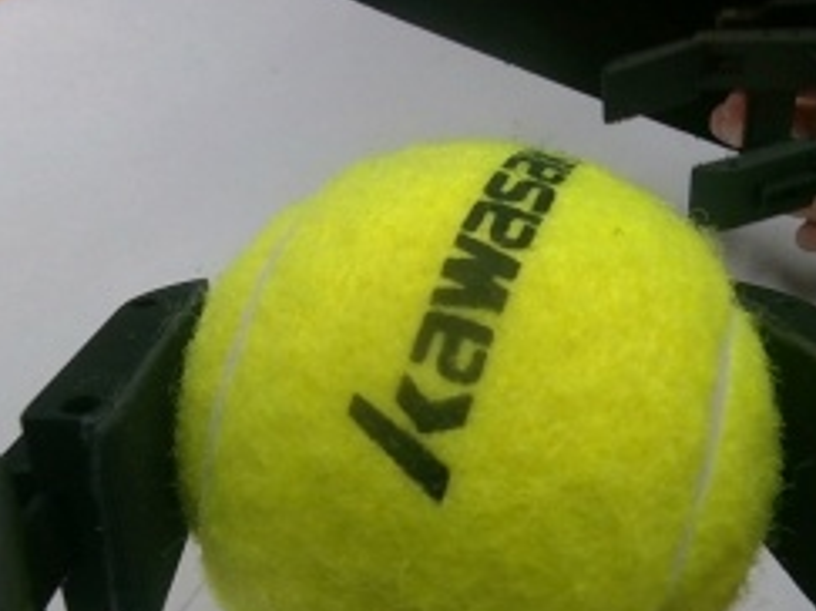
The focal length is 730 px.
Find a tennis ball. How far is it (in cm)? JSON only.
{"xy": [481, 448], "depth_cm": 6.7}
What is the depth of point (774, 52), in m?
0.284
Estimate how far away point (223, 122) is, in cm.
36.7
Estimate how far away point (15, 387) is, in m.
0.242
